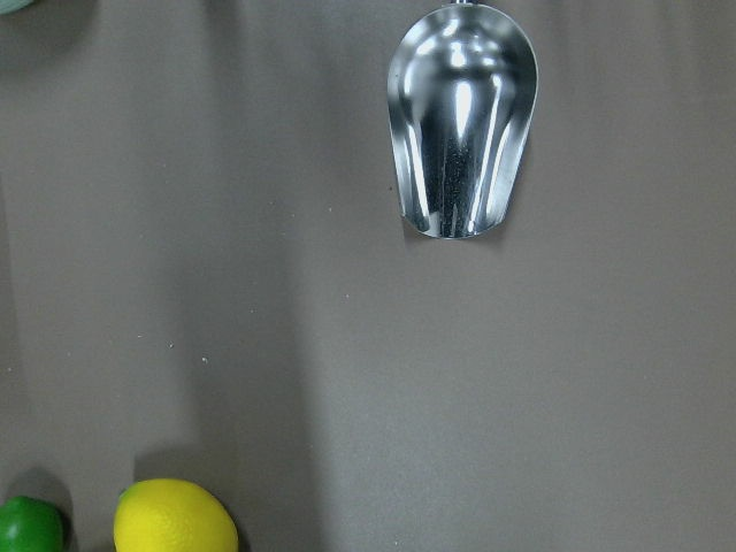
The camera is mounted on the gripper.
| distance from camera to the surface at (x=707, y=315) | 0.37 metres. |
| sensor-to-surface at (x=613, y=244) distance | 0.37 metres. |
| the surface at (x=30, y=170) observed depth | 0.39 metres. |
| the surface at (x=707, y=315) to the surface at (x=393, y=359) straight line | 0.22 metres. |
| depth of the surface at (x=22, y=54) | 0.39 metres. |
